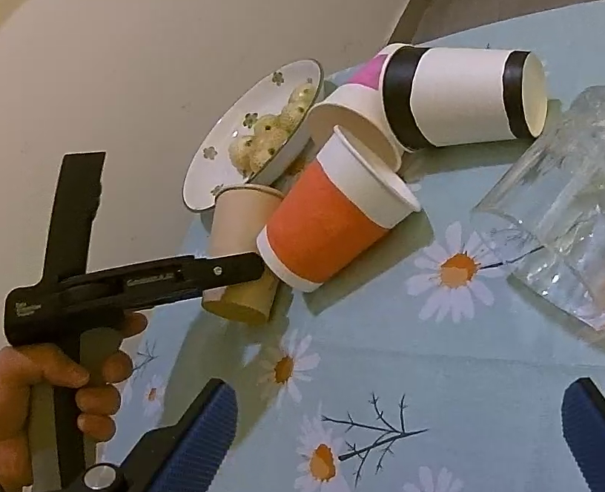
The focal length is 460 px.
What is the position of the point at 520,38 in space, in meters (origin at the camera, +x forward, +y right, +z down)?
(0.311, 0.169, -0.172)

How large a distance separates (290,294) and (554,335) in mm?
196

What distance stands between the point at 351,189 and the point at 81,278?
163 mm

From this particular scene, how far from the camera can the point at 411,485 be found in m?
0.195

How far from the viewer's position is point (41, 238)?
63.8 cm

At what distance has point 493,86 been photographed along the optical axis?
22.8 centimetres

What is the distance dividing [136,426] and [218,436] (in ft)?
1.156

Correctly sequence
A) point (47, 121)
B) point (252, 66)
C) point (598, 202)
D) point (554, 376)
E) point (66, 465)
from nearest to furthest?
point (598, 202), point (554, 376), point (66, 465), point (47, 121), point (252, 66)

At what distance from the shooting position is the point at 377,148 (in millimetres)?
298

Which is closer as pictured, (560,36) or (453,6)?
(560,36)

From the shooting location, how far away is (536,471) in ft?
0.516

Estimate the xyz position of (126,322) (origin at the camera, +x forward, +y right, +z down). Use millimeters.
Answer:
(285, -119, 48)

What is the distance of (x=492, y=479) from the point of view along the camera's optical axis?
0.169 m

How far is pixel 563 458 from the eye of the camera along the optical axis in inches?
5.98

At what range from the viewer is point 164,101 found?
31.15 inches

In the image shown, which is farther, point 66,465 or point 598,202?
point 66,465

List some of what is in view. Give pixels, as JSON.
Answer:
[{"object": "clear glass", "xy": [586, 197]}]

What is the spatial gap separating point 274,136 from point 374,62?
13.0 centimetres
